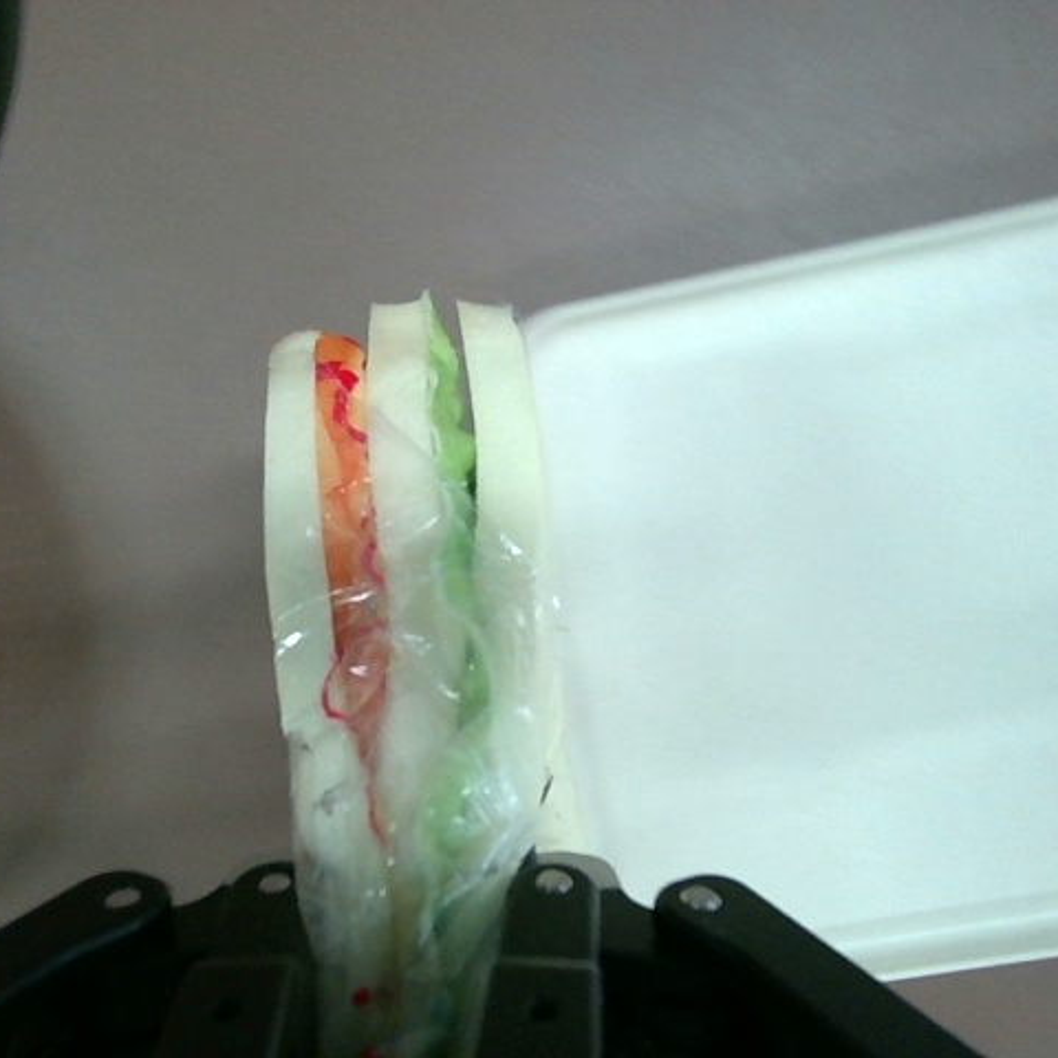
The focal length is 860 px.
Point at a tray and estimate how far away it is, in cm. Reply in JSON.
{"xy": [895, 596], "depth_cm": 30.0}
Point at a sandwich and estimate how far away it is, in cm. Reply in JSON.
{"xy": [402, 662], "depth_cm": 12.4}
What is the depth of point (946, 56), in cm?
26.8
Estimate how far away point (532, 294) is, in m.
0.290
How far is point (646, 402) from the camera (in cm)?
29.1
